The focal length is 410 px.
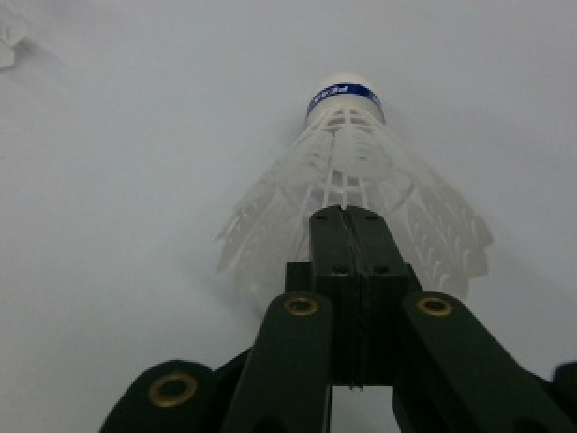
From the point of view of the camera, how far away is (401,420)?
0.241ft

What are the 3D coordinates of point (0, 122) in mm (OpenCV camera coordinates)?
(-100, -33, 146)

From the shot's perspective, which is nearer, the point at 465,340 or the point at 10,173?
the point at 465,340

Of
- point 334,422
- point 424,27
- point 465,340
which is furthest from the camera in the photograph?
point 424,27

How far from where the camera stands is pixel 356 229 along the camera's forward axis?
0.090 meters

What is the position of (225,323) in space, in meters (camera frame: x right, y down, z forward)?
(-0.018, 0.031, 0.120)

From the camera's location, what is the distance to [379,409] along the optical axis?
0.113 meters

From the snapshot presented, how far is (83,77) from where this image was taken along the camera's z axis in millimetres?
156

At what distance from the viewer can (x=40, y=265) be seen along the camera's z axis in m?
0.125

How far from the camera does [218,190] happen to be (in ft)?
0.456

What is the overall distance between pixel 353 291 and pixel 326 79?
0.099m

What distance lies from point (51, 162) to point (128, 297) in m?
0.056

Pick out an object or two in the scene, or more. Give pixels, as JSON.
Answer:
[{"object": "white plastic shuttlecock", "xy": [349, 175]}]

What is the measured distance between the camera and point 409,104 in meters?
0.159

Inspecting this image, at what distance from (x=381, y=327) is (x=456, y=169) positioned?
9.3cm

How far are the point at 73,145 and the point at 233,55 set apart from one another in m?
0.069

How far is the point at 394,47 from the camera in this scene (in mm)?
172

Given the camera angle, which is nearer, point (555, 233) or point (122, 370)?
point (122, 370)
